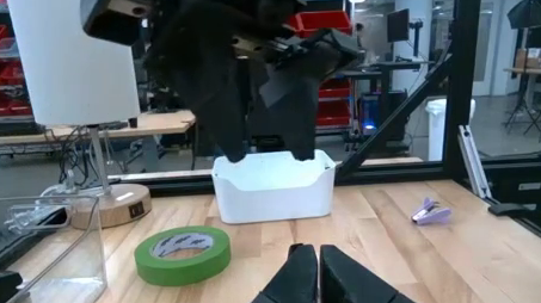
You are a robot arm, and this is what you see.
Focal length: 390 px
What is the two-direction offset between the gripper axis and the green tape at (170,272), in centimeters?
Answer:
left 14.3 cm; down 17.9 cm
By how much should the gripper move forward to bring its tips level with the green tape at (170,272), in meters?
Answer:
about 0.296 m
